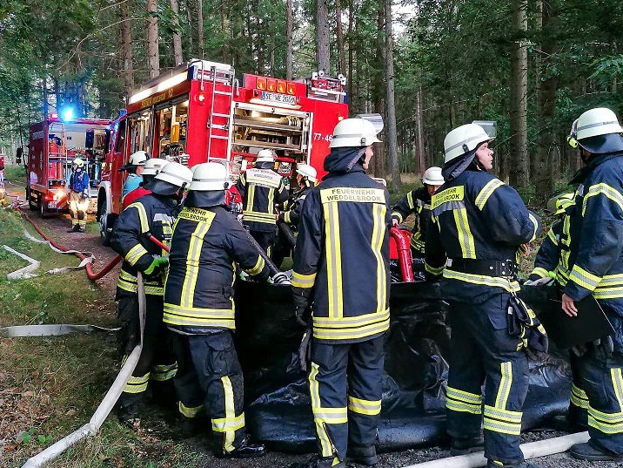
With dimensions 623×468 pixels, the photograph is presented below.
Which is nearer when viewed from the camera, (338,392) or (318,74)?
(338,392)

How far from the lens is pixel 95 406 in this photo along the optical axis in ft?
13.3

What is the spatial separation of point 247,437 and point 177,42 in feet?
54.7

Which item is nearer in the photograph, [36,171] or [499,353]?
[499,353]

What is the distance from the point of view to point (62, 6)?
16.7 feet

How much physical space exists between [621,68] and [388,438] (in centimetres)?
538

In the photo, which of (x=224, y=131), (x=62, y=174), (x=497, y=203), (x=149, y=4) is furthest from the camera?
(x=62, y=174)

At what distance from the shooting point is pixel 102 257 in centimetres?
927

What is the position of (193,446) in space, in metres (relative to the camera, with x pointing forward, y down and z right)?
(3.62, 1.45, -0.81)

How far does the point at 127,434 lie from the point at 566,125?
8040mm

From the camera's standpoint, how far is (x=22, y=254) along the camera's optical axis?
8.49 metres

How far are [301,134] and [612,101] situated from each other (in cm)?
453

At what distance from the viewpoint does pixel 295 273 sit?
3137mm

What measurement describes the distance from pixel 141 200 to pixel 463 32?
8.51 m

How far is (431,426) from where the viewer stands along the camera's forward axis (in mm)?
3510

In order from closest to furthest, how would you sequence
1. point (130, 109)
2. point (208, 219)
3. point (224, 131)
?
point (208, 219) < point (224, 131) < point (130, 109)

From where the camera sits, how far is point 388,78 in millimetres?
16151

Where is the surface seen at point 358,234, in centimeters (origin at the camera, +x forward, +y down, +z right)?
(313, 0, 28)

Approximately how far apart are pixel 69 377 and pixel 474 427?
131 inches

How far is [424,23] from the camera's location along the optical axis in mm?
11943

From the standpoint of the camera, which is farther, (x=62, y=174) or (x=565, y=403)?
(x=62, y=174)

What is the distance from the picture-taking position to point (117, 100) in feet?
88.8

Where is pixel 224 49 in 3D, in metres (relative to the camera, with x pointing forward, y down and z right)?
(23.70, -8.65, -4.06)
